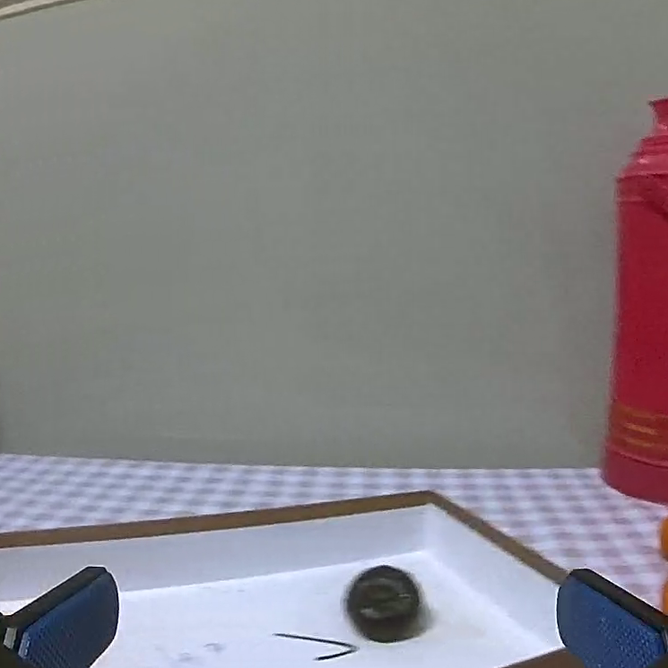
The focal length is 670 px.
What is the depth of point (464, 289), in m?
0.660
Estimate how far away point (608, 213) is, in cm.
63.3
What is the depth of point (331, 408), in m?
0.694
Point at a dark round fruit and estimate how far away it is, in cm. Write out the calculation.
Position in the image: (383, 602)
Opposite edges: (345, 612), (421, 597)
Size in the image = sqrt((421 - 345)^2 + (612 - 597)^2) = 77 px
True size ≈ 4.1 cm
Depth = focal length * true size / size in the image = 670 * 4.1 / 77 = 35.7 cm
